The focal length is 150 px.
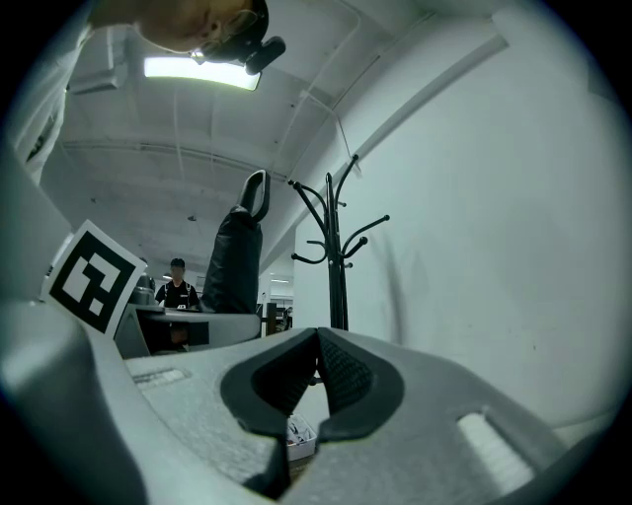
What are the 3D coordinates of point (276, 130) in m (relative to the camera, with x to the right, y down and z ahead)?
(-0.588, -1.810, 1.825)

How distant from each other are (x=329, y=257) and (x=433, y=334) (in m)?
0.449

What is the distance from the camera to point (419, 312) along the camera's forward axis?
0.460 meters

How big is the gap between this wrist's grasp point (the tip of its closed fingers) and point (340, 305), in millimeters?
317

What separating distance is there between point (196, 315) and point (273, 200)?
3.805 meters

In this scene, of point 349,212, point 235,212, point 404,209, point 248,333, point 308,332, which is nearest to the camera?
point 308,332

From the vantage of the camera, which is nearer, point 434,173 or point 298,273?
point 434,173

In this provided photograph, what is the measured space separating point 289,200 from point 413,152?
183.2 cm

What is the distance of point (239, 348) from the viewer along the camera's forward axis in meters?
0.070

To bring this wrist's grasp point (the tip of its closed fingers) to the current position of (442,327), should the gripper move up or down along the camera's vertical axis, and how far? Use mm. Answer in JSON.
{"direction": "down", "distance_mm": 198}

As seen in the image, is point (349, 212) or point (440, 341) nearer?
point (440, 341)

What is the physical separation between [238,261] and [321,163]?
1594mm

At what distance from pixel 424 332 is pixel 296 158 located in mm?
2589

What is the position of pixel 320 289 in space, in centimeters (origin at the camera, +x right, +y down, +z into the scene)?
(2.9, 27.7, 107.6)

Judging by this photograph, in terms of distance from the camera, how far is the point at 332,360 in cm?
8.5

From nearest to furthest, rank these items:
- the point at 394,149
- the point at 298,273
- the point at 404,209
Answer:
the point at 404,209 < the point at 394,149 < the point at 298,273

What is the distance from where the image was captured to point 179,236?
4387mm

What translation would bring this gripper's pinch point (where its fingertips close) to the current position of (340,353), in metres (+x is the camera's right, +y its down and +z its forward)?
(0.021, 0.007, -0.029)

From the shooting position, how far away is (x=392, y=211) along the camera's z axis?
0.648 meters

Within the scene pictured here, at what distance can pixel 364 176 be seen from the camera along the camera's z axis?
860mm

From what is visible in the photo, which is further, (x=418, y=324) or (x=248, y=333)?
(x=418, y=324)

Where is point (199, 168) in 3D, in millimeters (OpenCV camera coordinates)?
(-2259, -1630, 2234)

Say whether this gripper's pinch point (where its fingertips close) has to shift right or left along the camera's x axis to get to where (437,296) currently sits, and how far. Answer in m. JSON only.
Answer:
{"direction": "right", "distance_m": 0.421}

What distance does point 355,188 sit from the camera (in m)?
0.929

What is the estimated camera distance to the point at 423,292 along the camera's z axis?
46.5cm

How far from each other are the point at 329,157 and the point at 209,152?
88.24 inches

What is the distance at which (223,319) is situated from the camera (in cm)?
11.2
